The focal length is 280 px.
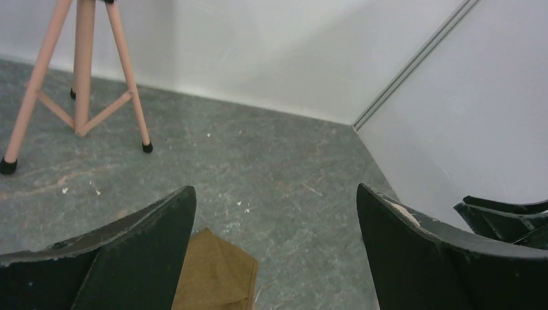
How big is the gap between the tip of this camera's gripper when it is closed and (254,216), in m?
0.481

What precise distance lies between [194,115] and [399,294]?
702 mm

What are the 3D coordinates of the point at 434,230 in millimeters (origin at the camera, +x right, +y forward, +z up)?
(48, 86, -23)

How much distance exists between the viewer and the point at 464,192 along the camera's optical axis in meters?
0.815

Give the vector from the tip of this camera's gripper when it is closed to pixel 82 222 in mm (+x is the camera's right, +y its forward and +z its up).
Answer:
(-312, 294, -88)

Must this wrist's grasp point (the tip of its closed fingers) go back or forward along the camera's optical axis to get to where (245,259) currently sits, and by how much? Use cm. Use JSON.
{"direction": "forward", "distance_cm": 37.3}

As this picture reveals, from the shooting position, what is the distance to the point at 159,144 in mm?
616

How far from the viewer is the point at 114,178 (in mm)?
516

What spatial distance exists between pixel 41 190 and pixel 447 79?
3.496ft

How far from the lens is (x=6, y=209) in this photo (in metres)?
0.408

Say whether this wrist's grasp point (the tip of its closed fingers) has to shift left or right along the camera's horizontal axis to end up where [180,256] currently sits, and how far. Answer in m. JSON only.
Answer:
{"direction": "left", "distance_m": 0.042}

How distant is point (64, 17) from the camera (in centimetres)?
35.4

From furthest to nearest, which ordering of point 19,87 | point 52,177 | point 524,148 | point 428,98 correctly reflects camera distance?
point 428,98 → point 524,148 → point 19,87 → point 52,177

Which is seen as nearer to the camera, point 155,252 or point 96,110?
point 155,252

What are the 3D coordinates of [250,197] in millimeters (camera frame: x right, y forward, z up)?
(-64, 643, -96)

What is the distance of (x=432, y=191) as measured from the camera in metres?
0.893

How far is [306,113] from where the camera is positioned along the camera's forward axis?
101.2cm

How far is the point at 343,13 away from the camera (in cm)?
76.6

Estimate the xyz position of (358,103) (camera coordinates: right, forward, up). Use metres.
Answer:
(0.308, 1.075, 0.204)

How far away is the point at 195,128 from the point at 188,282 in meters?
0.393

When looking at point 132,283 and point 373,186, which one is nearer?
point 132,283

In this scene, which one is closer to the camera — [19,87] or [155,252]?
[155,252]

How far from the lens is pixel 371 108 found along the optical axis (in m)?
1.106

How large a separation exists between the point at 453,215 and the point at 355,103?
506mm

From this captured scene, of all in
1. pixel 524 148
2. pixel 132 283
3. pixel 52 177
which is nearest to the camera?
pixel 132 283

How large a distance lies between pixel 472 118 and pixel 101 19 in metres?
0.998

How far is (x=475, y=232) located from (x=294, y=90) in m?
0.652
